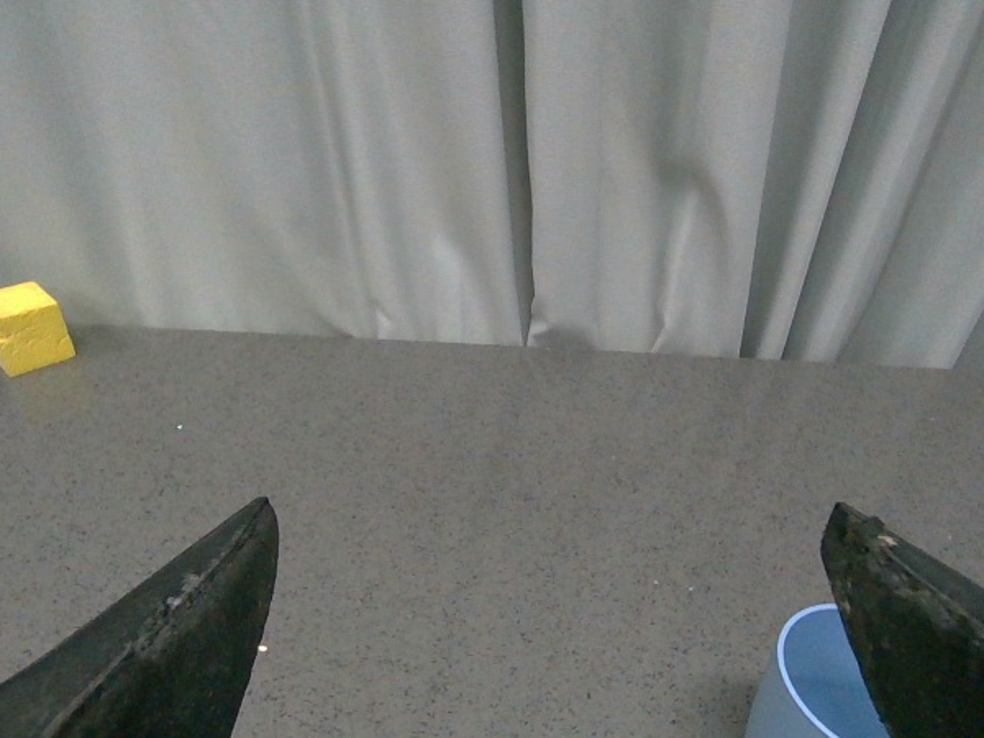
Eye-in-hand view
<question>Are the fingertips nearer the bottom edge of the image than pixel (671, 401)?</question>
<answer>Yes</answer>
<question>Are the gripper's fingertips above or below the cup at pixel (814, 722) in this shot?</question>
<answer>Above</answer>
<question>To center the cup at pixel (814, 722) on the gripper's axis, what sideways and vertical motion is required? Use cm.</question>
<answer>11.8 centimeters to the right, then 16.8 centimeters down</answer>
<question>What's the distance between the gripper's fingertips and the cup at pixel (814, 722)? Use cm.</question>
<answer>Around 22.0 centimeters</answer>
